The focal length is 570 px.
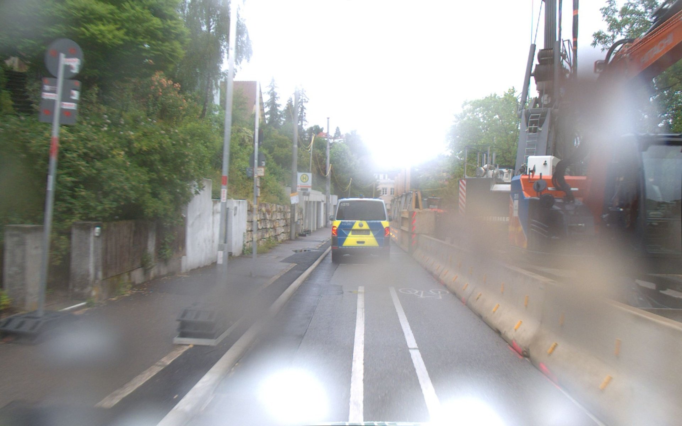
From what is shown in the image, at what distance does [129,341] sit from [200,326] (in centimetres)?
75

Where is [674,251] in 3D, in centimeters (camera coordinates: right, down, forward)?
(443, 54, 774)

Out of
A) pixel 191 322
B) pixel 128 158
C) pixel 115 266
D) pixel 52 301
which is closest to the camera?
pixel 191 322

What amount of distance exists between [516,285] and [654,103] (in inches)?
1085

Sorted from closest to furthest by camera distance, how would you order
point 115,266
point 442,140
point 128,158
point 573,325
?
point 573,325 → point 115,266 → point 128,158 → point 442,140

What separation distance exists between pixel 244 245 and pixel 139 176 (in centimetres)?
936

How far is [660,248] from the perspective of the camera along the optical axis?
7.68m

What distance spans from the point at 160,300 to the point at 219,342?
2740 millimetres

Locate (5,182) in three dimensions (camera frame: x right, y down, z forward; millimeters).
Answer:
(-4622, -354, 7780)

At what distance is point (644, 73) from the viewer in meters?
7.06

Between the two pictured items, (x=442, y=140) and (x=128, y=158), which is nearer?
(x=128, y=158)

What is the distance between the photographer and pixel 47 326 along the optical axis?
5930 mm

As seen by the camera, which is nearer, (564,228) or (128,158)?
(564,228)

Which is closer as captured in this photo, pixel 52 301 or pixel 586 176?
pixel 52 301

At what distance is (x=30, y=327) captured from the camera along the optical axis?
19.1 feet

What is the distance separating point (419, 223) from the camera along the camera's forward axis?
20.4 metres

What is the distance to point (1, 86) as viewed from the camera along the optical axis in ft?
40.4

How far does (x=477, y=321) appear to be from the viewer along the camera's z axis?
26.8 ft

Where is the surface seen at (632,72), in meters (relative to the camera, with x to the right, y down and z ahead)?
(3.62, -1.65, 7.26)

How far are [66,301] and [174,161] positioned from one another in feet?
11.3

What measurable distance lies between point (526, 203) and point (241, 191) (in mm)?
13992

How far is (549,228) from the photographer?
8.26m

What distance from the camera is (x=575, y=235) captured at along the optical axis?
7901 mm
